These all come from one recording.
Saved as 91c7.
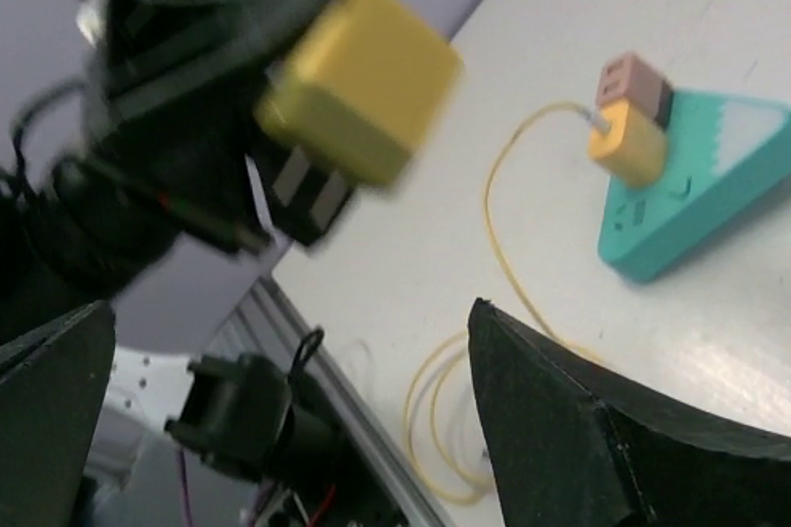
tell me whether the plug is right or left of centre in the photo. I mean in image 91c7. right
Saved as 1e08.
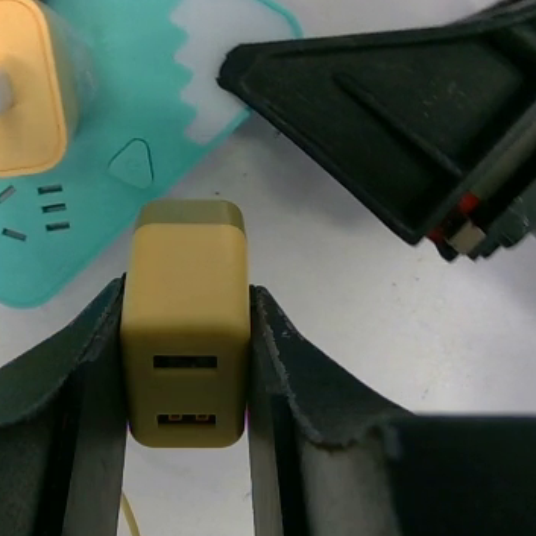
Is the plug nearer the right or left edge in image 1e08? left
